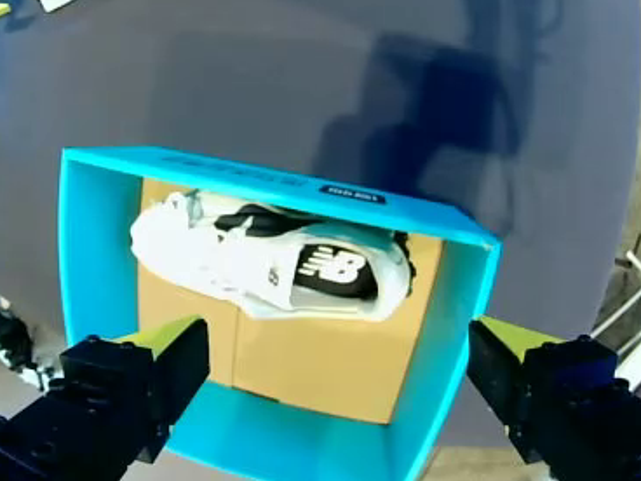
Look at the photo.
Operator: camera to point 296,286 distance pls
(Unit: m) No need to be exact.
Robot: 0.33 meters.
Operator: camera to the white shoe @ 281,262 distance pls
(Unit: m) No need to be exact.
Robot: 0.29 meters.
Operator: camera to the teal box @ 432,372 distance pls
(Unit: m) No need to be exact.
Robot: 0.32 meters.
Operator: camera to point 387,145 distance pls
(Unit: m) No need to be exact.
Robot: 0.37 meters.
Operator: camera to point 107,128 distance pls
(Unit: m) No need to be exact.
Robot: 0.41 meters.
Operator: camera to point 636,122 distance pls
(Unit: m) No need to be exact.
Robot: 0.31 meters.
